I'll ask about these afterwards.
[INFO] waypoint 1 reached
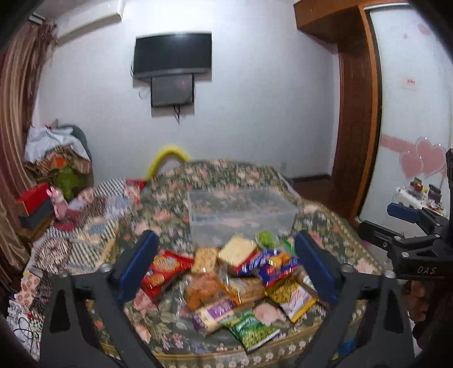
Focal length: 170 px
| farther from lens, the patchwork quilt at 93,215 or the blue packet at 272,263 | the patchwork quilt |
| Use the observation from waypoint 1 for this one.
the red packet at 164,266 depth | 290 mm |
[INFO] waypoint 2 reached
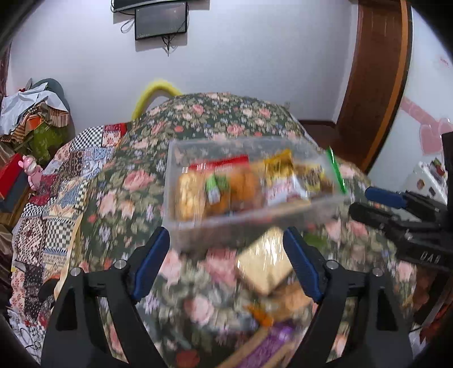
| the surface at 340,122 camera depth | 1830 mm |
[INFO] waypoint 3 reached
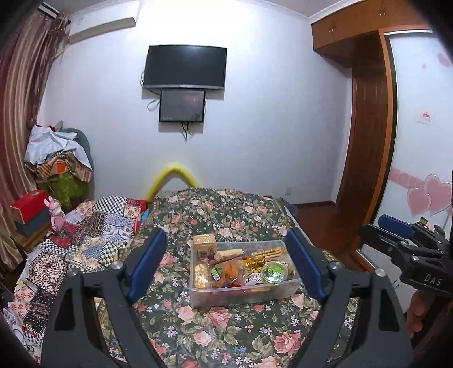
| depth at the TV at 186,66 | 1238 mm |
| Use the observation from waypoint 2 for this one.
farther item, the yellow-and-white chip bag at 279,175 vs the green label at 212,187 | the yellow-and-white chip bag |
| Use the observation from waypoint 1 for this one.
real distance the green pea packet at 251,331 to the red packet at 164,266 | 198 mm |
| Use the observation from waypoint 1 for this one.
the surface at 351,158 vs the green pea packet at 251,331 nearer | the green pea packet at 251,331 |
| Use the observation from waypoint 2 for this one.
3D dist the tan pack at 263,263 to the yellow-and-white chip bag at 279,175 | 116 mm |
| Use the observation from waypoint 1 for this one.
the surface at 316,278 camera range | 75 mm |
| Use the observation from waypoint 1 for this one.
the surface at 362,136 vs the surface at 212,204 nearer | the surface at 212,204 |
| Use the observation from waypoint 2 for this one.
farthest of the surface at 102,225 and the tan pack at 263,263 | the surface at 102,225 |
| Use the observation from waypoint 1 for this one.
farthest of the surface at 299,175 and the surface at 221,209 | the surface at 299,175 |
